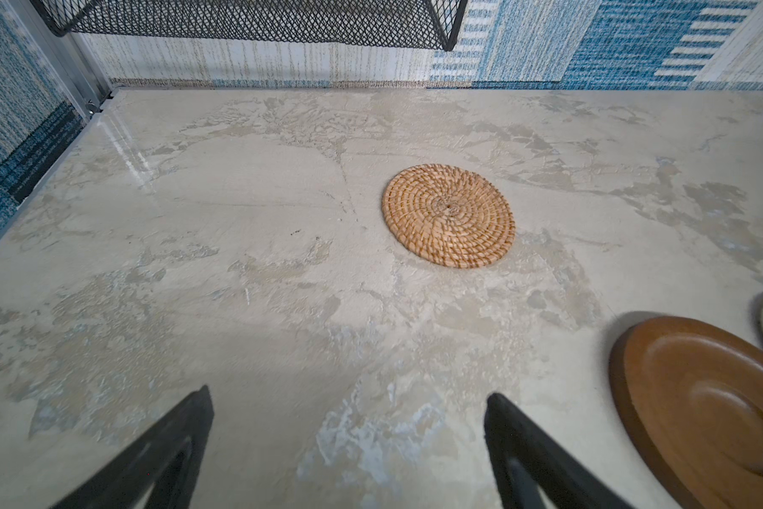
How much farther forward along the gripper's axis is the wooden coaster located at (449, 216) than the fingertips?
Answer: 155 mm
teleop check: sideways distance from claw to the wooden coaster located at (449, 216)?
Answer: Right 81 mm
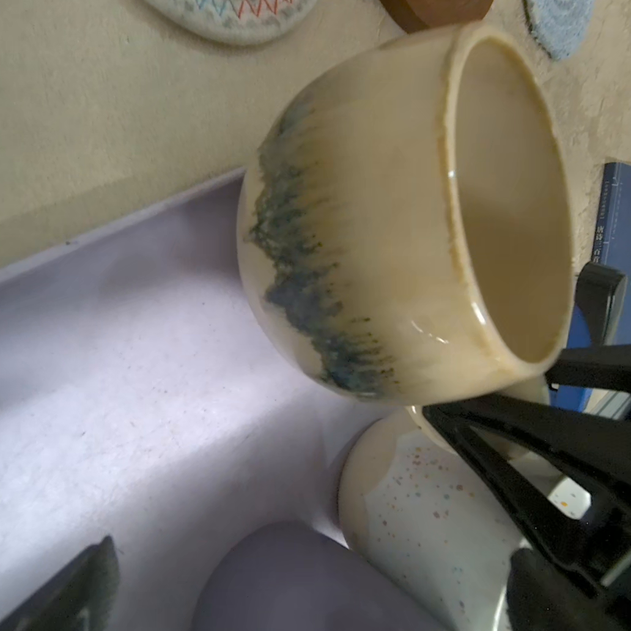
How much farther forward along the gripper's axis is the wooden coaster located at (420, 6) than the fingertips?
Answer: 169 mm
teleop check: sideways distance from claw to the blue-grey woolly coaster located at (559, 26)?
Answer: Right 166 mm
